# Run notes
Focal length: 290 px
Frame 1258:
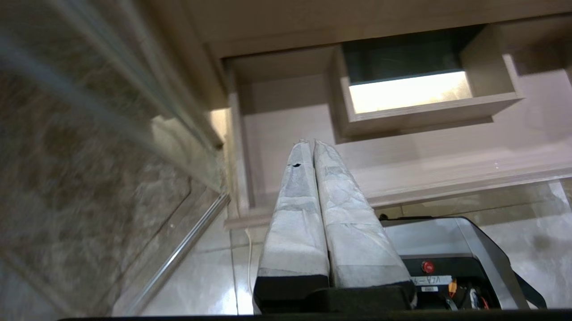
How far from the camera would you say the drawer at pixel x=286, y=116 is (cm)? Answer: 73
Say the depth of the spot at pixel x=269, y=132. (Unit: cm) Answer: 72
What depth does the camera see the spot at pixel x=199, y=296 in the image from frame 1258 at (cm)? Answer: 81
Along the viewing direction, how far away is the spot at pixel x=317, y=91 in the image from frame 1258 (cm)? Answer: 74
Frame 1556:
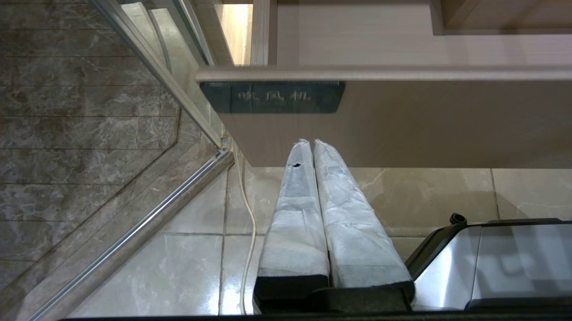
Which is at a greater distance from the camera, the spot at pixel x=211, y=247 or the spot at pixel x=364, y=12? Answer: spot at pixel x=211, y=247
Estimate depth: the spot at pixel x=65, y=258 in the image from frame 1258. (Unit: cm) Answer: 79
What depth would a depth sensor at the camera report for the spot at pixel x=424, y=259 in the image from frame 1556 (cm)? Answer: 35
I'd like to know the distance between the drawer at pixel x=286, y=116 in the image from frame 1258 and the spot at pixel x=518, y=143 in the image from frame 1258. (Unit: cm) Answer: 57
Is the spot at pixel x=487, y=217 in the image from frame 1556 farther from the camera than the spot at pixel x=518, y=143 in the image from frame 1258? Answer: No
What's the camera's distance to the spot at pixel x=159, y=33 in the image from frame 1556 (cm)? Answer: 32
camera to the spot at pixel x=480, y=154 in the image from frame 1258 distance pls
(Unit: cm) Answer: 70
